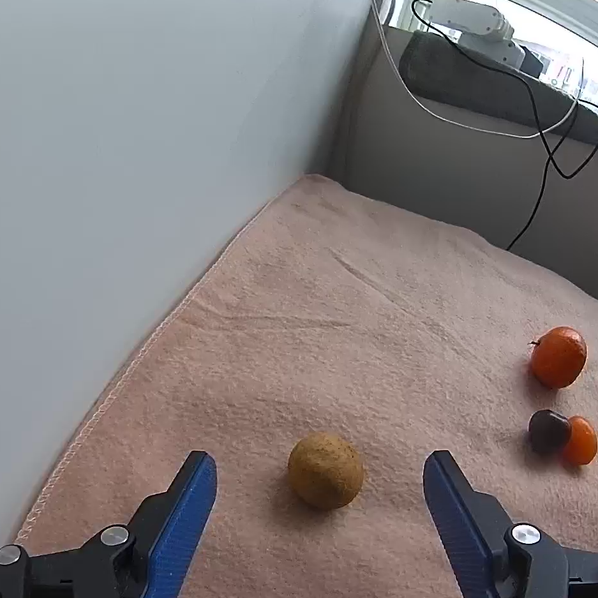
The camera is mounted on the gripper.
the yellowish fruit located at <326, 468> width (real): 2.8 centimetres
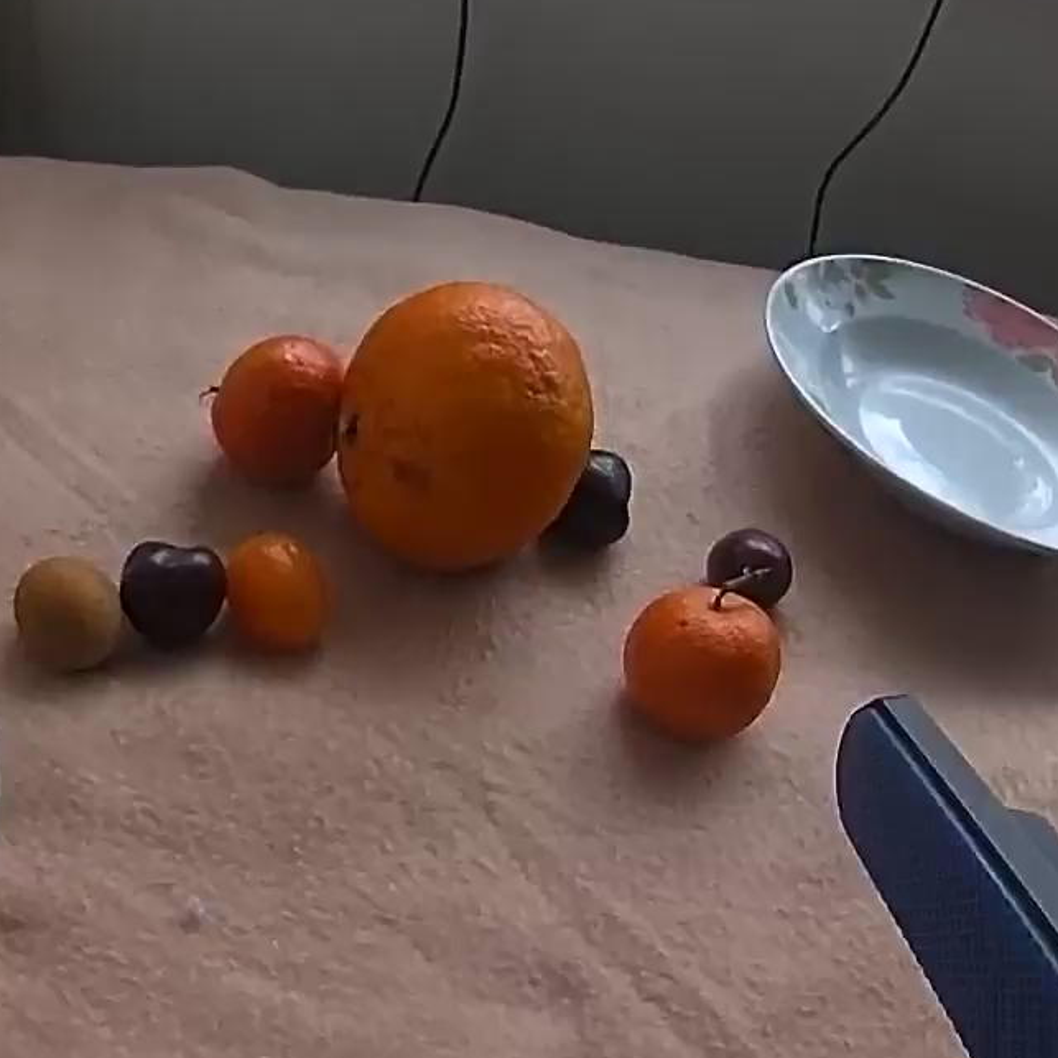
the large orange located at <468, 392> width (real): 6.2 centimetres
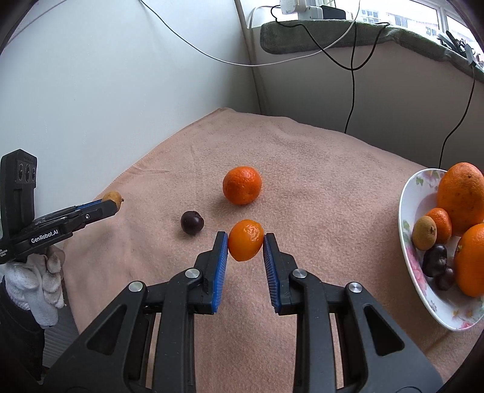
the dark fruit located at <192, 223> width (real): 2.3 centimetres
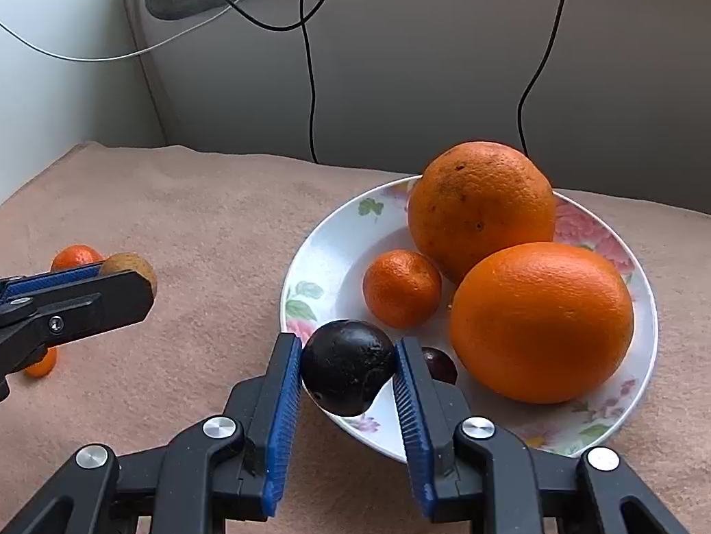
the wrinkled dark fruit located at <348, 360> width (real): 2.4 centimetres
